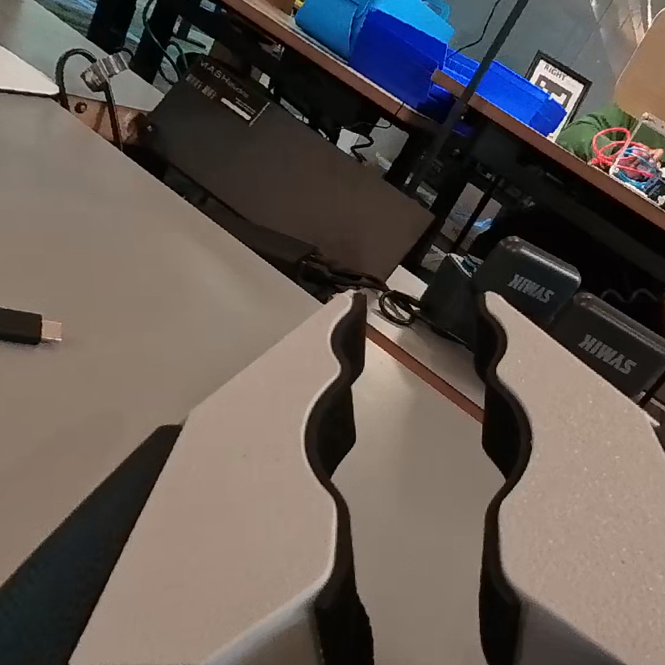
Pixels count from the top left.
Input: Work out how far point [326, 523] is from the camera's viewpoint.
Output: Close to 3.1 inches.
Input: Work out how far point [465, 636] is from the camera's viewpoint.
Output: Close to 8.5 inches.
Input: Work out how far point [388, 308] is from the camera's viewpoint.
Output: Close to 17.9 inches.
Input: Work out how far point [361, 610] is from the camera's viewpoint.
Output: Close to 8.1 inches.
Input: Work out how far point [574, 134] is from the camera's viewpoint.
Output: Close to 80.8 inches.
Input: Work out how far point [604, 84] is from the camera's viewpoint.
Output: Close to 134.5 inches.
